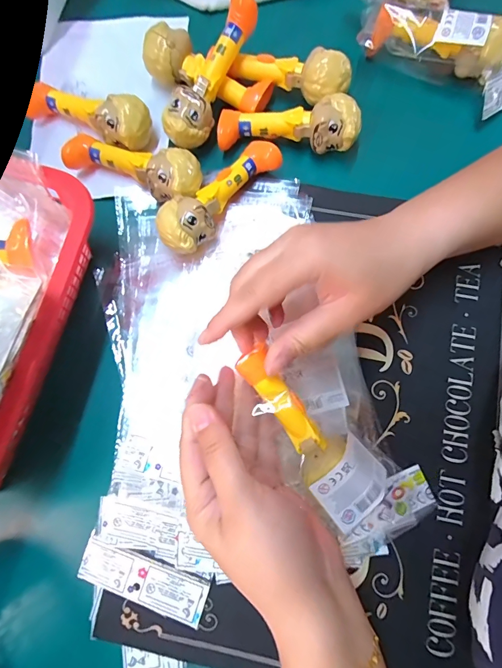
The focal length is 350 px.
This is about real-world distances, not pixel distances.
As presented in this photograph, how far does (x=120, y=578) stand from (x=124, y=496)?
6.1cm

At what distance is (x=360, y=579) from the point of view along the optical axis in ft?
0.846

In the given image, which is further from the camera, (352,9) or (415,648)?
(352,9)

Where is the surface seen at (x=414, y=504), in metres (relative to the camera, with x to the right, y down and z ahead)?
(0.124, 0.129, 0.265)

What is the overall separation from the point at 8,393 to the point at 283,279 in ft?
0.635

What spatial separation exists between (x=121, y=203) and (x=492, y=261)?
33.3cm

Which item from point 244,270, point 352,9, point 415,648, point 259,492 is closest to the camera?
point 259,492

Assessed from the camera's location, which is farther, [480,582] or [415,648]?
[415,648]

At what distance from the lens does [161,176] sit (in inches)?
11.33

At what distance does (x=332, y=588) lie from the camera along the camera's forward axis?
0.604 ft

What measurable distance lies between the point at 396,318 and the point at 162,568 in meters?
0.271

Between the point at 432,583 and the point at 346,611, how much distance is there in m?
0.113

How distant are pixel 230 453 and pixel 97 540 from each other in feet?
0.531

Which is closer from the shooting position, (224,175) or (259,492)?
(259,492)

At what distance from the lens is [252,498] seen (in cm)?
18.4

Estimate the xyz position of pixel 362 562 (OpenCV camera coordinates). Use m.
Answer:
(0.082, 0.168, 0.256)

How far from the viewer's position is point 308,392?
27.8 centimetres

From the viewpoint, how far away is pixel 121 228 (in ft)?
1.052

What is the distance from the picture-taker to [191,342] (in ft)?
0.956

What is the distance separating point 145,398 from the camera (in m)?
0.283

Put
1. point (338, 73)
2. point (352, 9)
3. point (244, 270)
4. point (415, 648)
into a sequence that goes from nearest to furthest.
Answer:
point (244, 270)
point (415, 648)
point (338, 73)
point (352, 9)

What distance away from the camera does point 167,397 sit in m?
0.282

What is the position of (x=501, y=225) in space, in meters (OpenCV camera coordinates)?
(0.174, -0.075, 0.243)
